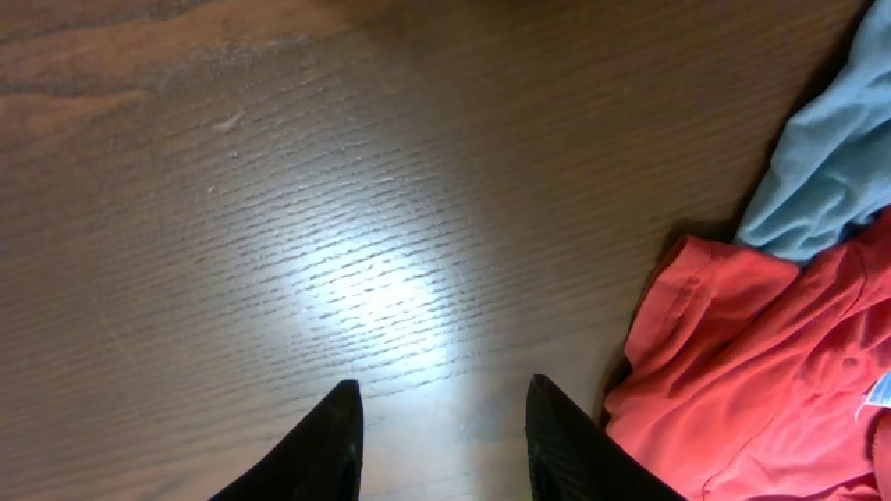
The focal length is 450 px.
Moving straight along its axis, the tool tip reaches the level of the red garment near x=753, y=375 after 10.8 cm.
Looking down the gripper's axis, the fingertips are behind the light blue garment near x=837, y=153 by 12.2 cm.
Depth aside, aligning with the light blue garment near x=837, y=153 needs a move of 17.0 cm right and 2.8 cm up.
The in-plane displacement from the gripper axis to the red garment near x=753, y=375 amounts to 15.7 cm right and 8.0 cm down.
